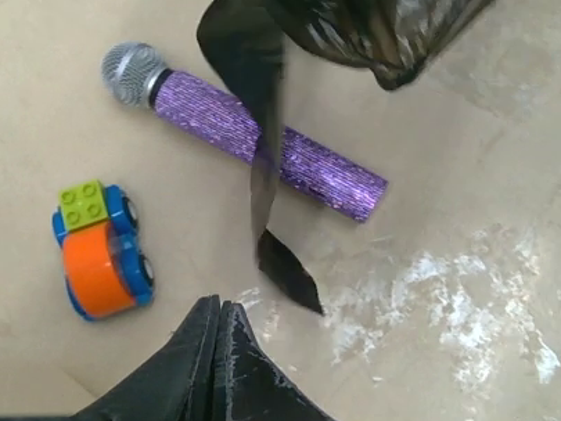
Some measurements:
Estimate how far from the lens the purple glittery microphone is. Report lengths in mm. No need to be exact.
I'd estimate 412 millimetres.
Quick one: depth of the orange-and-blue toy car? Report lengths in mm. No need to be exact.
It's 364 millimetres away.
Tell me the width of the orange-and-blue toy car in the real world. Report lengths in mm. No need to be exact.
56 millimetres, roughly.
